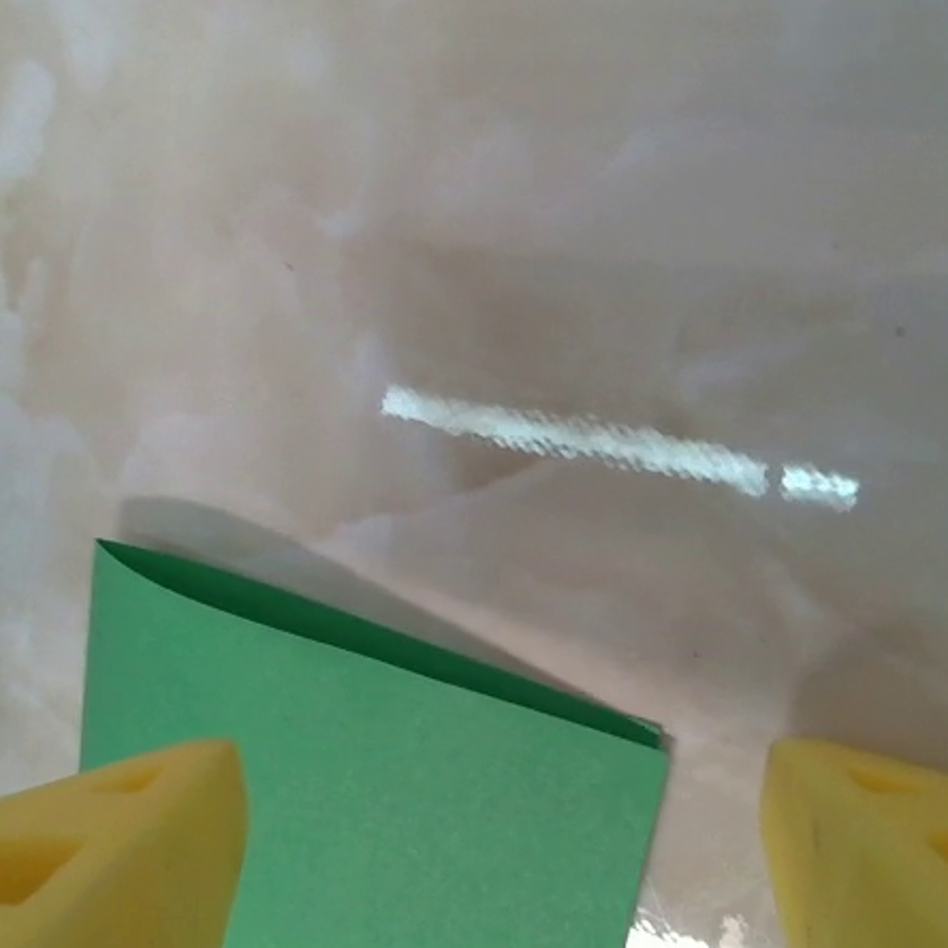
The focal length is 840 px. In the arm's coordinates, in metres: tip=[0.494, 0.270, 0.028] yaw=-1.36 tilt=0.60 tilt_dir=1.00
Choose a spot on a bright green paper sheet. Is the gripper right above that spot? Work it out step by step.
Bright green paper sheet: at (453, 810)
Going straight down, the gripper lands at: (559, 732)
Error right in the picture ≈ -0.016 m
Error up in the picture ≈ -0.014 m
Picture right, in the arm's axes = (cos(yaw), sin(yaw)) = (cos(-1.36), sin(-1.36)) = (0.209, -0.978)
Picture up, in the arm's axes = (-sin(yaw), cos(yaw)) = (0.978, 0.209)
Move = error right · picture right + error up · picture up = -0.016 · (0.209, -0.978) + (-0.014) · (0.978, 0.209) = (-0.017, 0.013) m
New position = tip + move = (0.494, 0.270) + (-0.017, 0.013) = (0.477, 0.283) m
Distance to move = √((-0.017)² + 0.013²) = 0.021 m
Lined up (within 0.02 m)? 0.021 ≥ 0.02, so no
